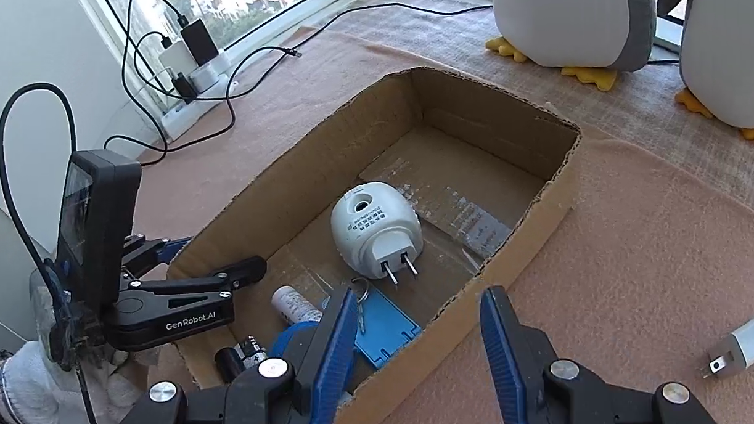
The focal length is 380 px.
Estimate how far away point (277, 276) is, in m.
0.272
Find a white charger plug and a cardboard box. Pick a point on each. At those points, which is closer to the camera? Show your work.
White charger plug: at (377, 230), depth ≈ 21.4 cm
Cardboard box: at (483, 163), depth ≈ 29.2 cm
Comparison: 21.4 < 29.2
Closer to the camera: white charger plug
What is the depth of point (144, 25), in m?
0.407
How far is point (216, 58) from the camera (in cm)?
48.7
